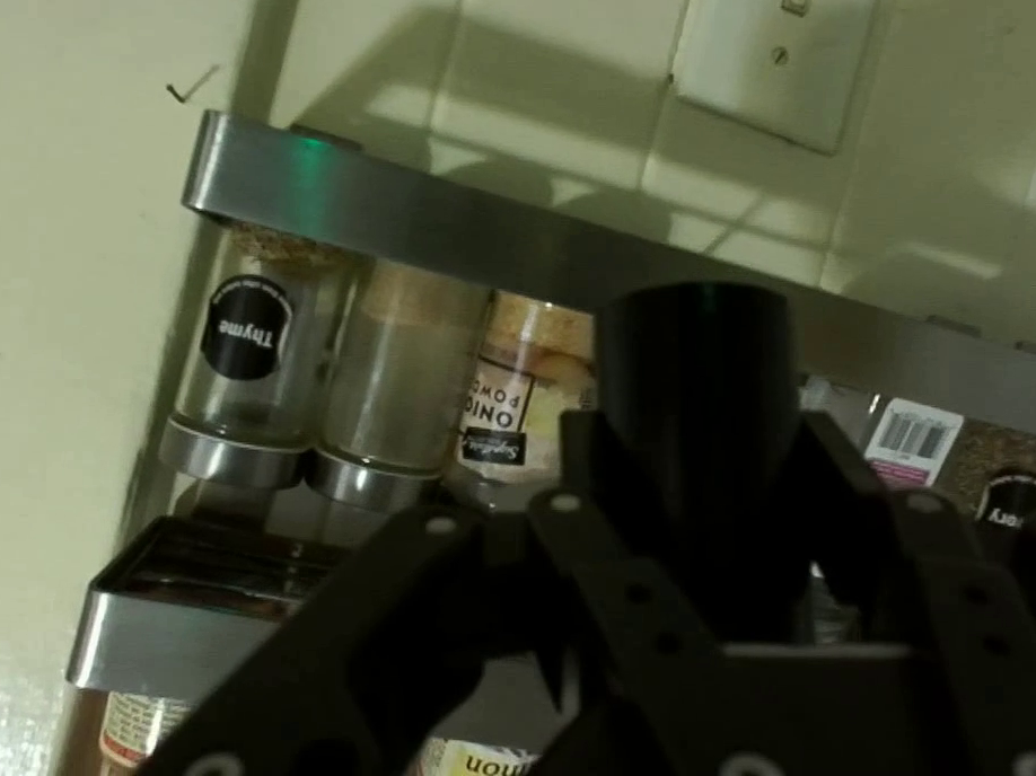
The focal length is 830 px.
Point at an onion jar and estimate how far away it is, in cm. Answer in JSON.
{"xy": [518, 403], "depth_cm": 26.1}
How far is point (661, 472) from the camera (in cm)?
13.8
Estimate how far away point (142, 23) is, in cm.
25.5
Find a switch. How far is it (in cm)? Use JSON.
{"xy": [781, 43], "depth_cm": 32.0}
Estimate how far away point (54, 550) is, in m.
0.262
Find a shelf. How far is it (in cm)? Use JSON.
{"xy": [444, 221], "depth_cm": 21.4}
